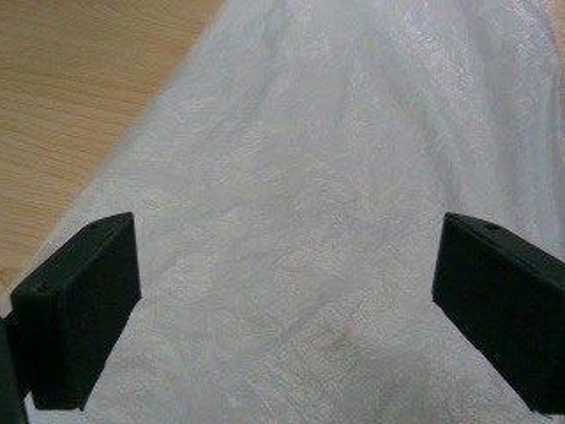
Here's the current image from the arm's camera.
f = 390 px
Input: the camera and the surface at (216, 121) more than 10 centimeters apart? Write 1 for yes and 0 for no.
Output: 1
